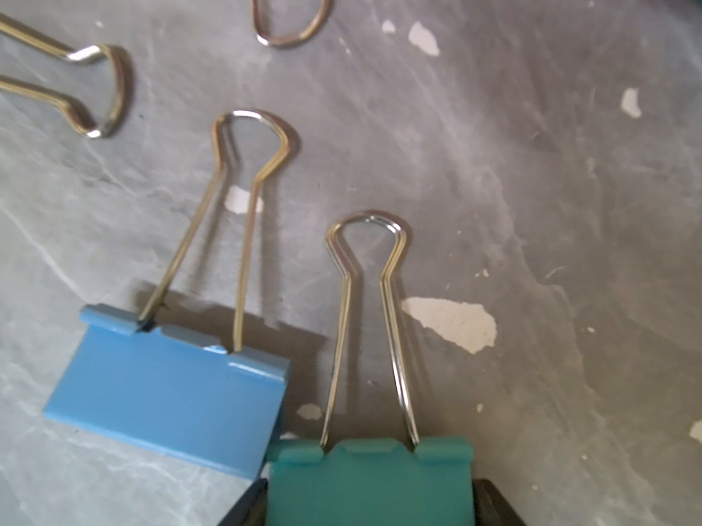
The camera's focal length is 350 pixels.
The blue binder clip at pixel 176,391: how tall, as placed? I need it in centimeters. 1.8 centimeters
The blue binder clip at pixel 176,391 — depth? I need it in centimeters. 7.9 centimeters
